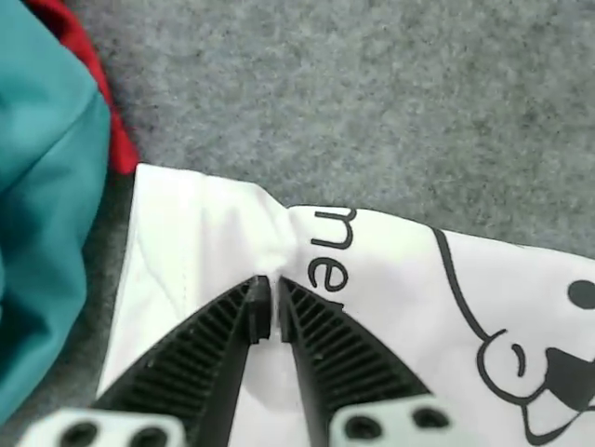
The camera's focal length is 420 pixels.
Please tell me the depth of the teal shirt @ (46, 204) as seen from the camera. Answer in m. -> 0.115 m
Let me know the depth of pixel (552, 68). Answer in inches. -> 5.6 in
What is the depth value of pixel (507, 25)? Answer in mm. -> 141 mm
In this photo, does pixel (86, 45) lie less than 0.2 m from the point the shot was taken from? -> yes
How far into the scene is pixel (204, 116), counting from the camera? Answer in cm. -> 13.5 cm
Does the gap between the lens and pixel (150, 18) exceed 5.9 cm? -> yes
